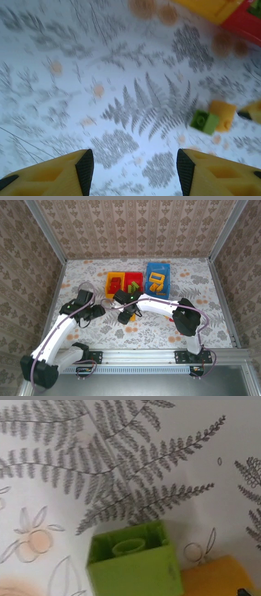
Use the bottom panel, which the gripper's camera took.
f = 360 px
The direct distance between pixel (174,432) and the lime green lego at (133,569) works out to 2.3 inches.
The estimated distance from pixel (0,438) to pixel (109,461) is 1.8 inches.
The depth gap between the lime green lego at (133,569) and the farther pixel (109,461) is 0.9 inches.
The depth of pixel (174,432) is 5.8 inches.
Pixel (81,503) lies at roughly 6.0 inches from the camera.
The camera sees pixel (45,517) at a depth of 6.1 inches.
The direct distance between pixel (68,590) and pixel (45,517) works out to 1.4 inches.
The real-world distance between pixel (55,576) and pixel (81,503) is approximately 1.4 inches.
